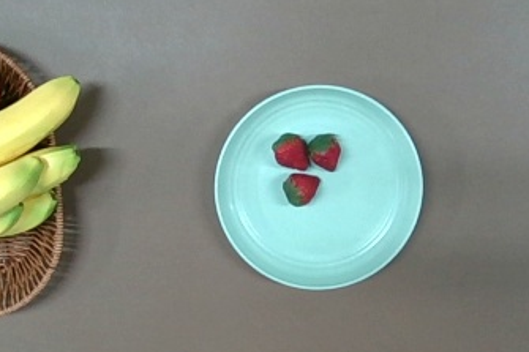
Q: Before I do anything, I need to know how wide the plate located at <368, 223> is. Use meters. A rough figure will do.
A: around 0.20 meters
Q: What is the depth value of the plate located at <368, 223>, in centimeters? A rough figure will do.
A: around 61 centimeters
